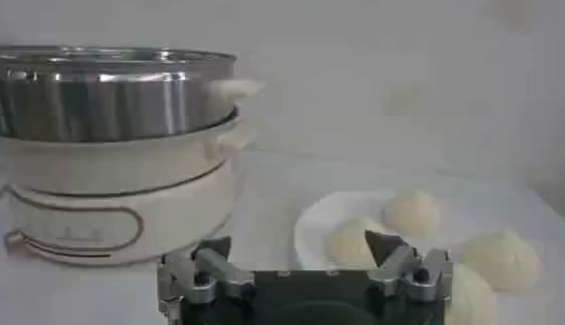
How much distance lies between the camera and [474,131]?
0.66 metres

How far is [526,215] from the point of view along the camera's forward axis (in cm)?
52.3

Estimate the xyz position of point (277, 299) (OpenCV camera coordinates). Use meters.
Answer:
(-0.002, 0.049, 0.119)

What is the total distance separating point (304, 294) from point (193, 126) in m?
0.26

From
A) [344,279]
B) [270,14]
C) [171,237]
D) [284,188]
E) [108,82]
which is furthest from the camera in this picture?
[270,14]

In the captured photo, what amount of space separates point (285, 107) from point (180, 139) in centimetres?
41.5

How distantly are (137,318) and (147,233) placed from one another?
8.4 cm

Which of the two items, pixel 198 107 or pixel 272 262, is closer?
pixel 198 107

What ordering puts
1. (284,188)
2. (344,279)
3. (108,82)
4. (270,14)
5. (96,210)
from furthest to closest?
(270,14)
(284,188)
(96,210)
(108,82)
(344,279)

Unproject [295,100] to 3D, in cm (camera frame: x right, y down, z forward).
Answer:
(2.8, -13.3, 71.5)

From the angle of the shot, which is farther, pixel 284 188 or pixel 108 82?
pixel 284 188

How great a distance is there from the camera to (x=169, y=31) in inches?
28.36

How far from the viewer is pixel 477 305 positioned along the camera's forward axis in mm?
325

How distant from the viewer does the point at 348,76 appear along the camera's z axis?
675 mm

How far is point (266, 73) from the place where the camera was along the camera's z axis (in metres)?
0.71

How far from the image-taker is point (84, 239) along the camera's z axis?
0.34 meters

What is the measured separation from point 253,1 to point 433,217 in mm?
526

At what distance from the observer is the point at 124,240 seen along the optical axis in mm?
352

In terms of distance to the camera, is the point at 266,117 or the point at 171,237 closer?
the point at 171,237

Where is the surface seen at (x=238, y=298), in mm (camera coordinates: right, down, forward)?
(-16, 50, 122)

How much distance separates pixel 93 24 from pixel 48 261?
57.7 centimetres

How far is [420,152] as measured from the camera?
697 mm

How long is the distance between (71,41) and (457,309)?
91.6cm
